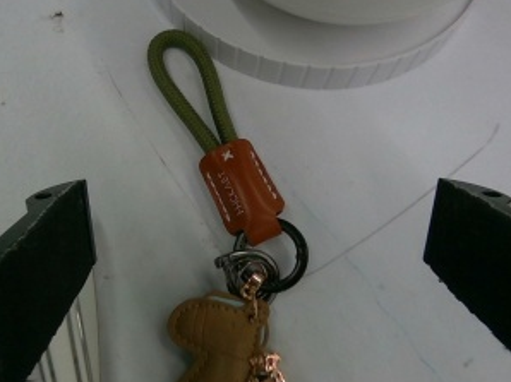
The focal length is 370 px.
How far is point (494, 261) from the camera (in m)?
0.076
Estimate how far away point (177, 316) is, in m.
0.129
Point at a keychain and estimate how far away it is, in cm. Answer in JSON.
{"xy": [218, 322], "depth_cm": 12.7}
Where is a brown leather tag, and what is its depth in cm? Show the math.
Location: (242, 191)
Opposite edges: (223, 145), (265, 238)
Size in the image = sqrt((265 - 223)^2 + (238 - 145)^2) = 102 px
True size ≈ 3.9 cm
Depth = focal length * true size / size in the image = 370 * 3.9 / 102 = 14.1 cm
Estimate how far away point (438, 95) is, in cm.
16.9
